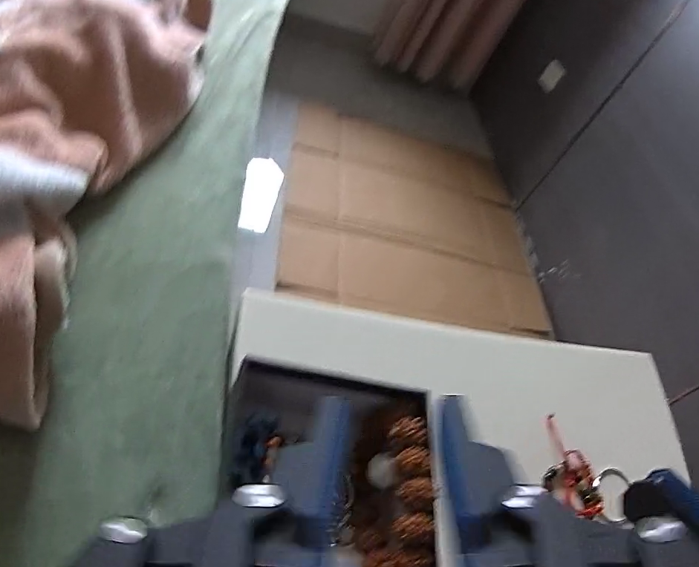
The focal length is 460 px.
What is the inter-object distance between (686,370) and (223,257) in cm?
82.8

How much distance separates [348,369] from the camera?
1.016 ft

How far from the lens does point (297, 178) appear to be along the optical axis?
1087mm

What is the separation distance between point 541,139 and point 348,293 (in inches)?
31.33

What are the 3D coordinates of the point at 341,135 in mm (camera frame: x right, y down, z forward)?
(-27, -421, 1256)

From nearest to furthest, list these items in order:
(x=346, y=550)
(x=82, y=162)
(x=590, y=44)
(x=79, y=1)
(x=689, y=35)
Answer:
(x=346, y=550) < (x=82, y=162) < (x=79, y=1) < (x=689, y=35) < (x=590, y=44)

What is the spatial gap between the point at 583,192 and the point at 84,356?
114.0 cm

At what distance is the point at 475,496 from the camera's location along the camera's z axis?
0.074 meters

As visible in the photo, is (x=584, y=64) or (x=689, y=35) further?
(x=584, y=64)

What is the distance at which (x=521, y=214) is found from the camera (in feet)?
4.228

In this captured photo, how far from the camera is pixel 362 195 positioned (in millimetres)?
1131

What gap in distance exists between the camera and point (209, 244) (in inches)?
13.02

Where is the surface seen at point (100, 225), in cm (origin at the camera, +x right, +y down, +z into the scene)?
(-18.4, -4.3, 29.9)

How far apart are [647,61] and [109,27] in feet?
3.708

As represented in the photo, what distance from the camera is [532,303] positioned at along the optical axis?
3.659 ft

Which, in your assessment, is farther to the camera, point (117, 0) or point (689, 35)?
point (689, 35)

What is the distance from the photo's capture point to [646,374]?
41.8 cm
